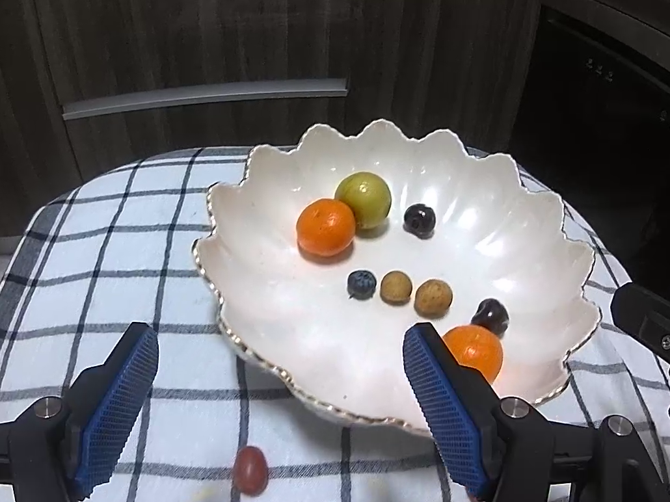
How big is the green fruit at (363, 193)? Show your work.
Physical span ≈ 4.8 cm
Opposite edges: (350, 174), (383, 223)
Span in pixels = √((383 − 350)² + (223 − 174)²) = 59 px
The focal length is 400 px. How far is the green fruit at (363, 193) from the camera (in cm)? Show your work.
Depth = focal length × physical span ÷ span in pixels = 400 × 4.8 ÷ 59 = 32.5 cm
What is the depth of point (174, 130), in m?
0.772
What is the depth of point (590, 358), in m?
0.224
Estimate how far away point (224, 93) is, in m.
0.729
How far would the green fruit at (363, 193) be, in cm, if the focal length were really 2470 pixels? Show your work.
Depth = focal length × physical span ÷ span in pixels = 2470 × 4.8 ÷ 59 = 200.9 cm
